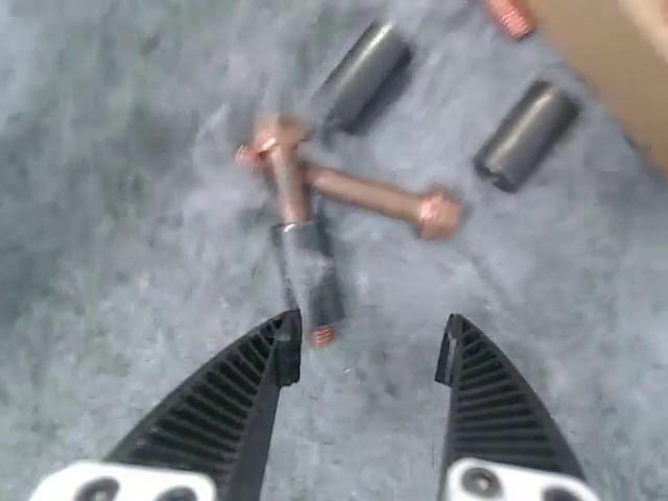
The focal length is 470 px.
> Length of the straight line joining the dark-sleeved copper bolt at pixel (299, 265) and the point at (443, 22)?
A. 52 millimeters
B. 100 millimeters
B. 100 millimeters
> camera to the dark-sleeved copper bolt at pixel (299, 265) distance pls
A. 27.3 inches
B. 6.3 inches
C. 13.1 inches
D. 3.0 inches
B. 6.3 inches
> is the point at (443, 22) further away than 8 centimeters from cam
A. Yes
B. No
A. Yes
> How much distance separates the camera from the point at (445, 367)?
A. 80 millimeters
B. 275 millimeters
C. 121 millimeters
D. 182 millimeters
C. 121 millimeters
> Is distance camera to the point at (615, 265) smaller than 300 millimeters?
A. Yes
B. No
A. Yes
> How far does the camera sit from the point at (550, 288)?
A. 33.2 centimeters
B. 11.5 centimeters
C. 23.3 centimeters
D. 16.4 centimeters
D. 16.4 centimeters
